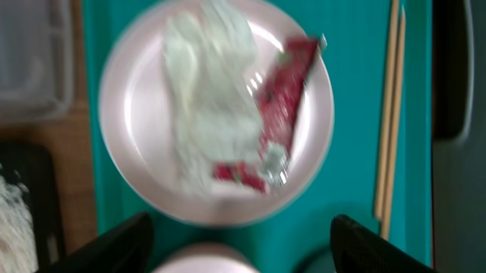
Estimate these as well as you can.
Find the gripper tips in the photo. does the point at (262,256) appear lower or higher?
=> lower
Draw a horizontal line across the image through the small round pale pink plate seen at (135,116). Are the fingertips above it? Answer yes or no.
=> no
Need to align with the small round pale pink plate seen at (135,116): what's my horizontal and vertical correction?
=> left 8.6 cm, then up 0.1 cm
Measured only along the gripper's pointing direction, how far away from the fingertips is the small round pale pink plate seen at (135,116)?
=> about 11.3 cm
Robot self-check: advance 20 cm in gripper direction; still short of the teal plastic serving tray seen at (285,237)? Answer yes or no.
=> no
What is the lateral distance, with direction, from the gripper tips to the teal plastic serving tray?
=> right 4.0 cm
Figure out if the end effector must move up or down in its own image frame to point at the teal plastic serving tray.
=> down
